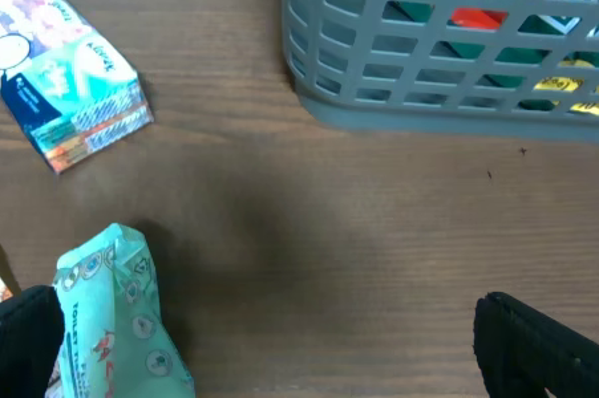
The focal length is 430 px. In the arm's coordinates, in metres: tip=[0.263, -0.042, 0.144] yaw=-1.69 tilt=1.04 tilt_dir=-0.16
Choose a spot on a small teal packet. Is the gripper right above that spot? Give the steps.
Small teal packet: pixel (113, 320)
Where the gripper would land: (245, 387)
Offset right in the image ≈ -0.061 m
Offset up in the image ≈ 0.021 m
Image right, in the arm's axes = (cos(yaw), sin(yaw)) = (cos(-1.69), sin(-1.69)) = (-0.119, -0.993)
Image up, in the arm's axes = (-sin(yaw), cos(yaw)) = (0.993, -0.119)
Move = offset right × image right + offset up × image up = -0.061 × (-0.119, -0.993) + 0.021 × (0.993, -0.119) = (0.028, 0.058) m
Target = tip + move = (0.263, -0.042) + (0.028, 0.058) = (0.291, 0.016) m
Length of the move = √(0.028² + 0.058²) = 0.064 m
Lined up (within 0.02 m)? 0.064 ≥ 0.02, so no
